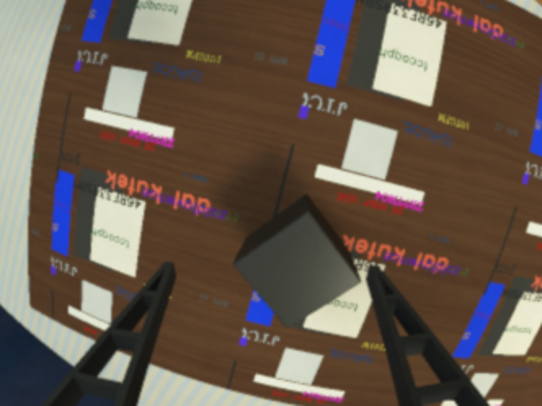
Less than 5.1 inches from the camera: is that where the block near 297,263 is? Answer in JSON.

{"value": false}

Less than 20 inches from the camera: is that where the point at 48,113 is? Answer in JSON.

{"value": true}

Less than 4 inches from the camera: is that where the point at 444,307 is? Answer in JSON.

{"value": false}

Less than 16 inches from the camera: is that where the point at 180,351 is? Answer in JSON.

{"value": true}

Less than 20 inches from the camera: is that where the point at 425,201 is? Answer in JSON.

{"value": true}

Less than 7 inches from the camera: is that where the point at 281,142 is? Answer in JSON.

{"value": false}

